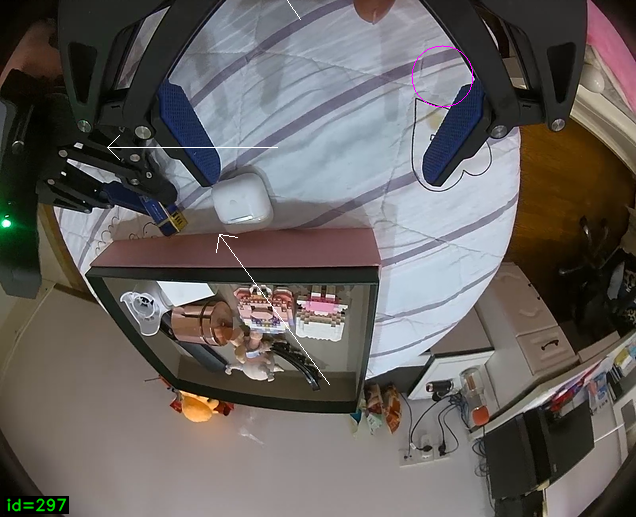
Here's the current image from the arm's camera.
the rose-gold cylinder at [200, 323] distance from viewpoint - 20.4cm
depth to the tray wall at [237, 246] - 17.3cm
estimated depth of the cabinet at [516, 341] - 65.7cm
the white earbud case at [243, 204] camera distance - 15.8cm
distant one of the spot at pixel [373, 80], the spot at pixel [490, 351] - The spot at pixel [490, 351]
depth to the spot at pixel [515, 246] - 98.5cm
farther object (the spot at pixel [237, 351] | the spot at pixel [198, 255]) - The spot at pixel [237, 351]
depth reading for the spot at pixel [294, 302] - 21.7cm
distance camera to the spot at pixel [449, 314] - 23.4cm
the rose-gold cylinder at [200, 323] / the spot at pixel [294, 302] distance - 9.4cm
